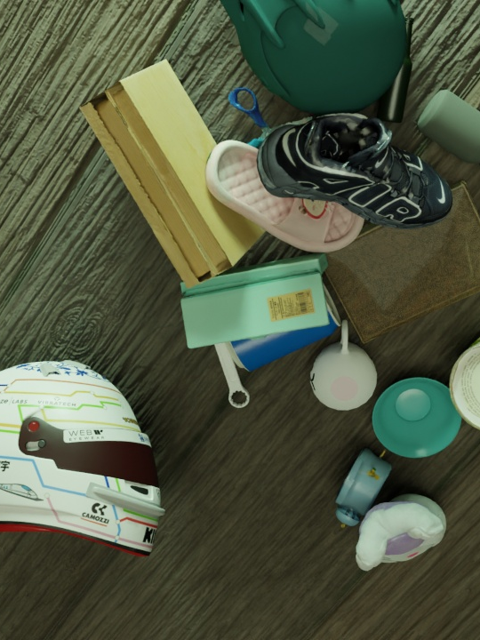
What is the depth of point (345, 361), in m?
1.066
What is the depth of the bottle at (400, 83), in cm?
99.8
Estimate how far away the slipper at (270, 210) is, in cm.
100.8
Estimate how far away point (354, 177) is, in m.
0.889
